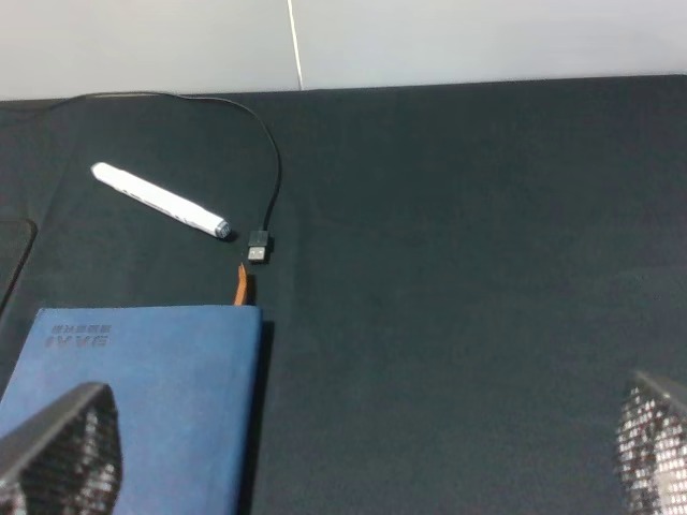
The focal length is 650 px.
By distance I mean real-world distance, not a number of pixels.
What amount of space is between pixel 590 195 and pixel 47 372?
421mm

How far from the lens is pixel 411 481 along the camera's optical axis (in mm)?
383

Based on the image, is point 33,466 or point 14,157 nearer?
point 33,466

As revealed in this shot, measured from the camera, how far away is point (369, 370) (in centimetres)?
43.4

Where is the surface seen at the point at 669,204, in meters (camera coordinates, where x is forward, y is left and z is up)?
(0.515, -0.252, 0.043)

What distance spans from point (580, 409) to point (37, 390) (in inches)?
13.42

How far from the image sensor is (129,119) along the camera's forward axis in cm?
64.5

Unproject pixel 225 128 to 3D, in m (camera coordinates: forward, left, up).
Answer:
(0.627, 0.115, 0.126)

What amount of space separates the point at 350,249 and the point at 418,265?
0.180 feet

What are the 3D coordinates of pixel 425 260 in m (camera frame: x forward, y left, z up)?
(0.496, -0.061, 0.000)

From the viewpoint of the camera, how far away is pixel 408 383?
426mm

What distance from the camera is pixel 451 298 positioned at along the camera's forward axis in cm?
47.0

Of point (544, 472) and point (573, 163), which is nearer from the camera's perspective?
point (544, 472)

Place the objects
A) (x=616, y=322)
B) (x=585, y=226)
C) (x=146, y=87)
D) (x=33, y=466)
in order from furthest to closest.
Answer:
1. (x=146, y=87)
2. (x=585, y=226)
3. (x=616, y=322)
4. (x=33, y=466)

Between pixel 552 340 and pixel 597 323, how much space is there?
1.37 inches

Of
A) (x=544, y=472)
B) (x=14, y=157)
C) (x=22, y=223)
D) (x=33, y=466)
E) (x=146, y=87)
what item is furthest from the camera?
(x=146, y=87)

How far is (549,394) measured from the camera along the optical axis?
41.5 centimetres

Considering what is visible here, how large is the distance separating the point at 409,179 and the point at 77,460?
47.6 centimetres

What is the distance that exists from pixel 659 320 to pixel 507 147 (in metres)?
0.20

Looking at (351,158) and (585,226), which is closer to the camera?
(585,226)

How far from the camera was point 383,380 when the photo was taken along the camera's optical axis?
42.9cm

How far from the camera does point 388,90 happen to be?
65.2cm

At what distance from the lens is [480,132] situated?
59.5 cm
